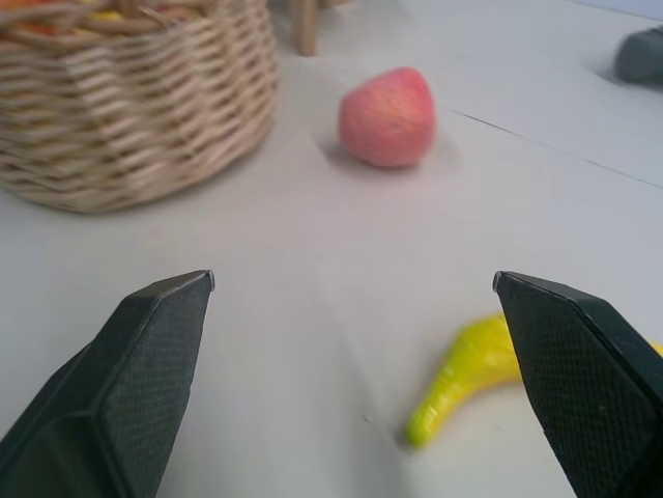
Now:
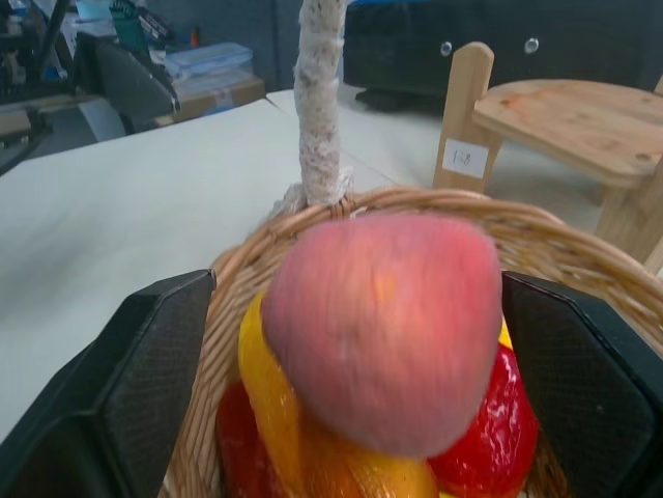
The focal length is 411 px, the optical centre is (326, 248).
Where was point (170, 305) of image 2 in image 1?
on the gripper
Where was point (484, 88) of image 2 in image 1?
out of view
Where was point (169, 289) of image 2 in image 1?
on the gripper
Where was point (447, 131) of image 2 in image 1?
out of view
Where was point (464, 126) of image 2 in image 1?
out of view
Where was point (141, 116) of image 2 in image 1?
out of view
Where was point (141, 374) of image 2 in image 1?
on the gripper
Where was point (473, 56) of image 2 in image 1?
out of view
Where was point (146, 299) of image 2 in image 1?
on the gripper
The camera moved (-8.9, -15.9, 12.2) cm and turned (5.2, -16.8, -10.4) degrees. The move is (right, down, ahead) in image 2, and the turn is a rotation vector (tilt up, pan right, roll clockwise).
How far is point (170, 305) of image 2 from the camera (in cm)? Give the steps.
Match in image 1: it moves with the camera, so can't triangulate
Depth by eye ≈ 7.6 cm
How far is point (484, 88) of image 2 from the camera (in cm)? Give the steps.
Match in image 1: out of view, so can't triangulate
Depth by eye ≈ 34.9 cm
